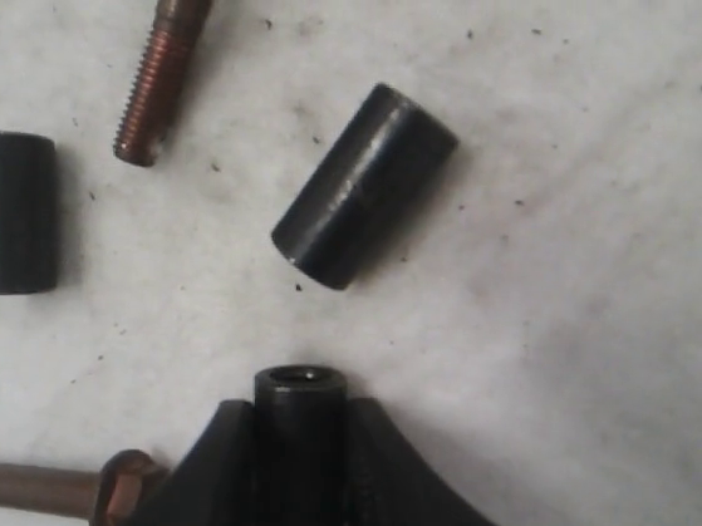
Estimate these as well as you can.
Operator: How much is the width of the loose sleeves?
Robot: 0.017m, roughly.
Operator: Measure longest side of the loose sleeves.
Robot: Around 0.034m, longest side.
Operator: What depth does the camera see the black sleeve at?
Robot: It's roughly 0.107m from the lens.
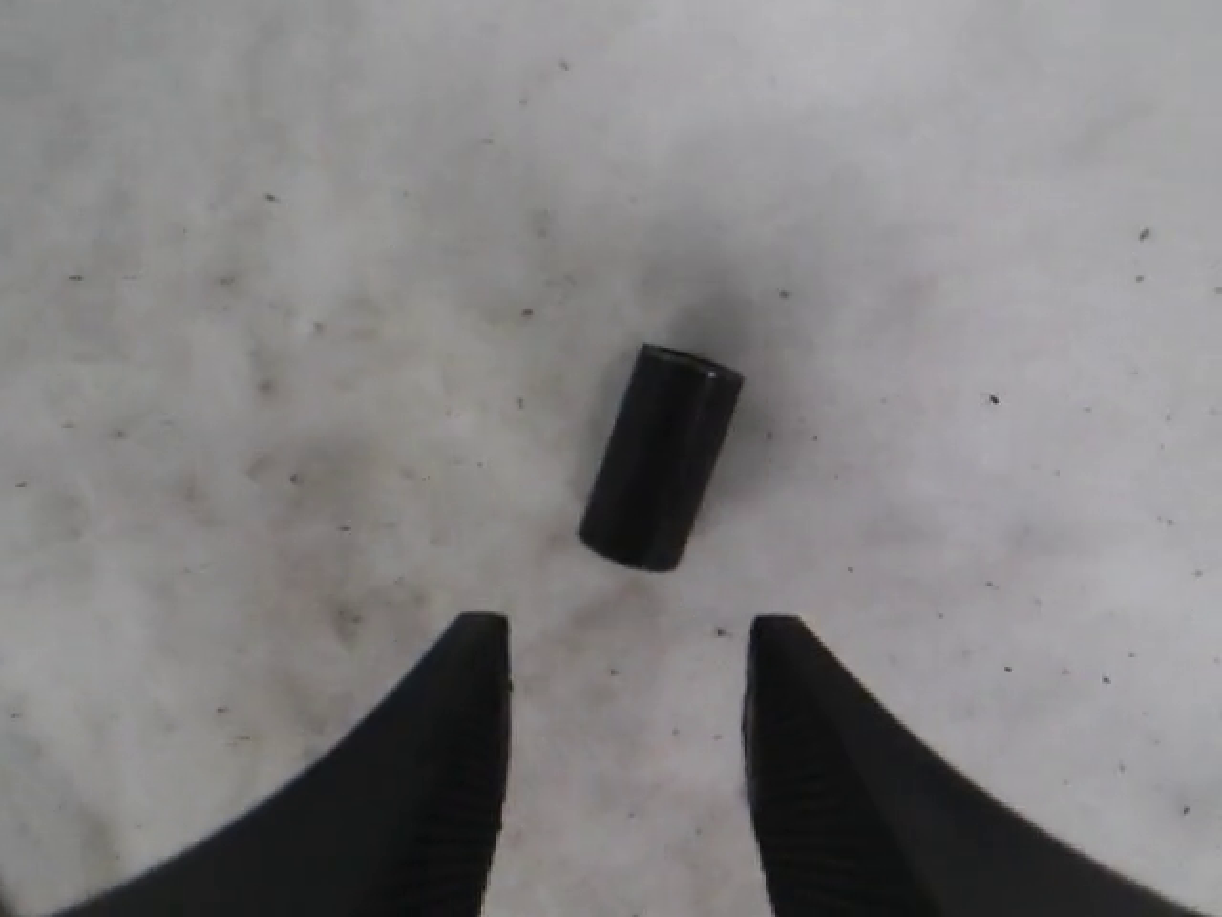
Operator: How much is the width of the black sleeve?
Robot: 0.017m, roughly.
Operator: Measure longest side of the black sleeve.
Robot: Around 0.034m, longest side.
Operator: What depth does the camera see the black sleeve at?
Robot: It's roughly 0.143m from the lens.
